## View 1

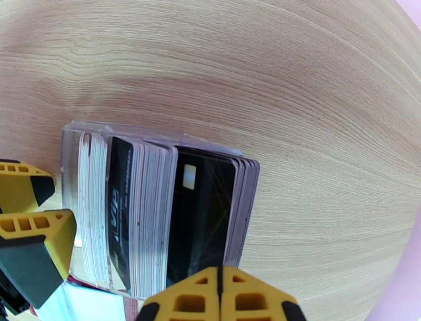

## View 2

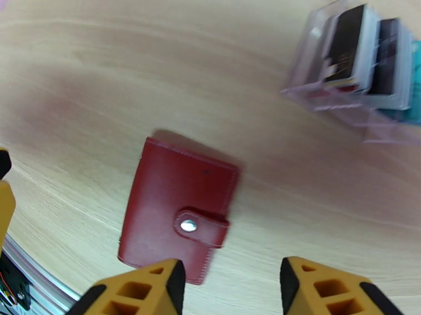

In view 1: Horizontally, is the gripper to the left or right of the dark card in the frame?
Right.
